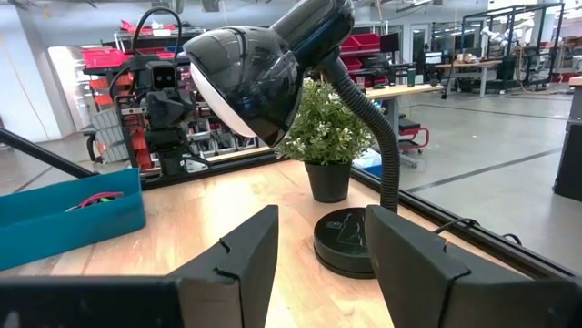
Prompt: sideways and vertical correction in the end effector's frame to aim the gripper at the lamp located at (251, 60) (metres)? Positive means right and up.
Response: -0.047, 0.051

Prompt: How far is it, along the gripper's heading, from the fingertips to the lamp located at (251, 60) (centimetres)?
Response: 17.6

